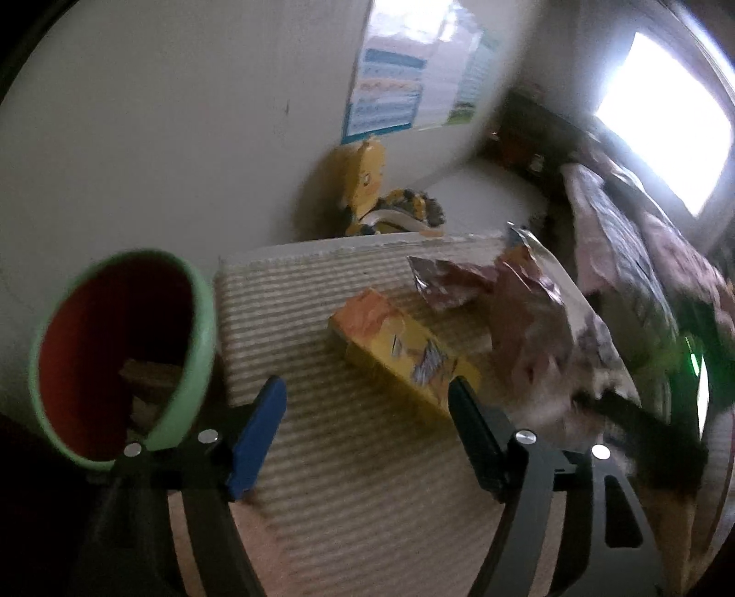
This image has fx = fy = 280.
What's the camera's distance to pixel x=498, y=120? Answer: about 1.789 metres
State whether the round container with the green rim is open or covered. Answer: The round container is open at the top, with no lid over it.
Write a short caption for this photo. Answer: Gripper above a cluttered checked surface
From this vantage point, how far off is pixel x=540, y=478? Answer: about 0.054 metres
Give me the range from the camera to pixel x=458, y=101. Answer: about 1.024 metres
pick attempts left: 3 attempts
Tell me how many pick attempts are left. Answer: There are 3 attempts left.
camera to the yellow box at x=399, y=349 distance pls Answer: about 0.227 metres
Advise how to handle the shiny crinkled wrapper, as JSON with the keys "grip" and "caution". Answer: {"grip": "light pinch on a gathered fold", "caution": "avoid squeezing hard, as the thin wrapper may tear or slip"}
